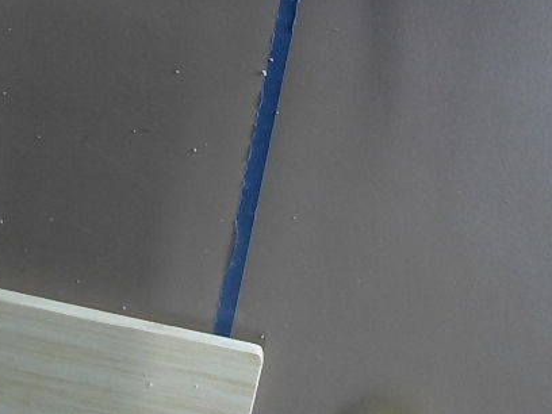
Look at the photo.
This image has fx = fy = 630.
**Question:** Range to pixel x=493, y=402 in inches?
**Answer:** The depth at pixel x=493, y=402 is 14.3 in.

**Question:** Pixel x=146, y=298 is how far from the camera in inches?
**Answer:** The estimated depth of pixel x=146, y=298 from the camera is 14.0 in.

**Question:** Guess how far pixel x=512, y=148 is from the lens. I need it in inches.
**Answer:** Pixel x=512, y=148 sits 13.7 in from the camera.

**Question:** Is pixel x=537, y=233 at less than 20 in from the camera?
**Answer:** yes

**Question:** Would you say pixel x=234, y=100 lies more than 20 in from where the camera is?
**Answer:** no

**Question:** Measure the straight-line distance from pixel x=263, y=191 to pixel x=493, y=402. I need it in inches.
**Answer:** As the crow flies, pixel x=263, y=191 to pixel x=493, y=402 is 7.2 in.

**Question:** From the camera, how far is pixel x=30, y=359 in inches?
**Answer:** The depth at pixel x=30, y=359 is 13.5 in.

